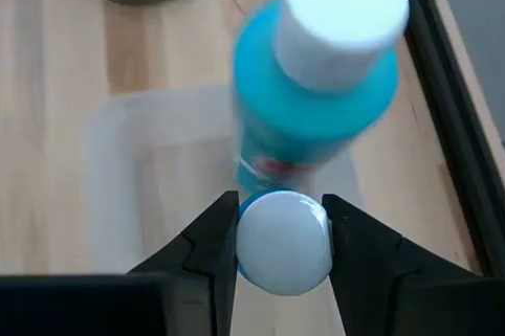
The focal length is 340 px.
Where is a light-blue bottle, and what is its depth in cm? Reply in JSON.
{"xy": [315, 65], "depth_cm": 7.8}
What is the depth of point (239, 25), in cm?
25.9
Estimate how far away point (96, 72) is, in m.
0.243
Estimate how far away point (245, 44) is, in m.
0.098
